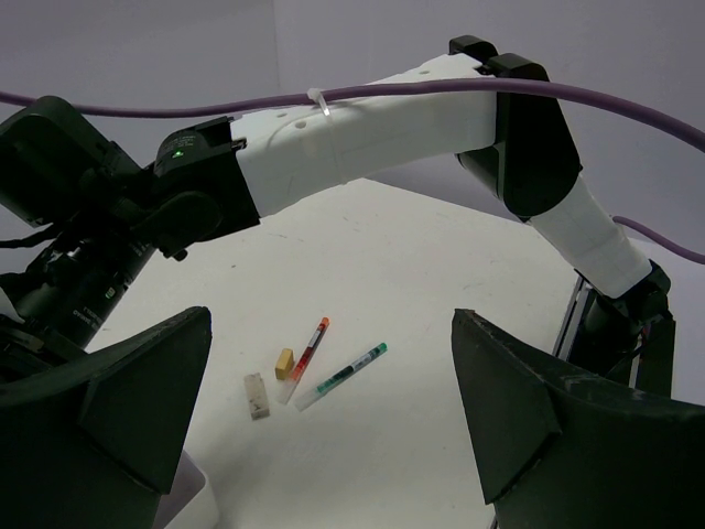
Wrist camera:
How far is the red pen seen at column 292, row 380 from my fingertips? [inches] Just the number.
15.7

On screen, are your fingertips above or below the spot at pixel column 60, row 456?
above

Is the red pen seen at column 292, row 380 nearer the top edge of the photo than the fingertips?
no

